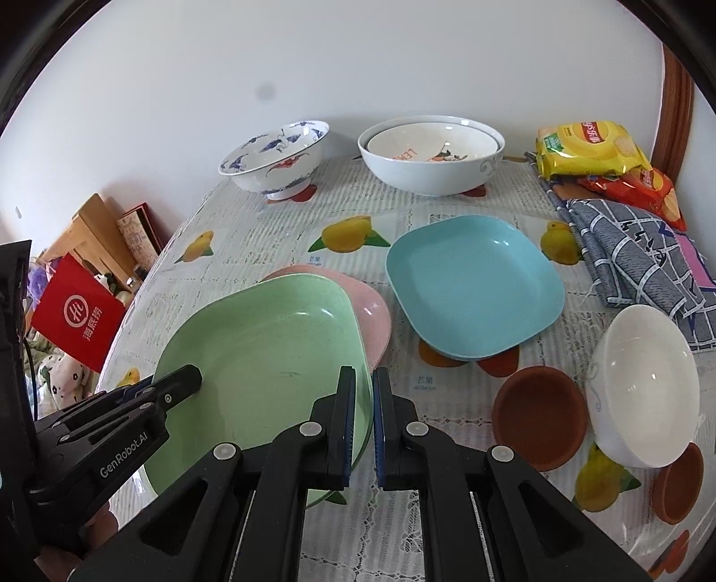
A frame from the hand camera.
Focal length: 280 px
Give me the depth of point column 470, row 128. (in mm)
That's 330 millimetres.

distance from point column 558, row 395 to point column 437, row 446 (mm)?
~141 millimetres

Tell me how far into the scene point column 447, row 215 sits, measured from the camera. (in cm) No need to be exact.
29 centimetres from the camera.

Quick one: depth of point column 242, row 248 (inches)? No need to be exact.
Roughly 13 inches.

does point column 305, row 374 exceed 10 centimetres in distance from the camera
yes

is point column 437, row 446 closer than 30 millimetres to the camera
no

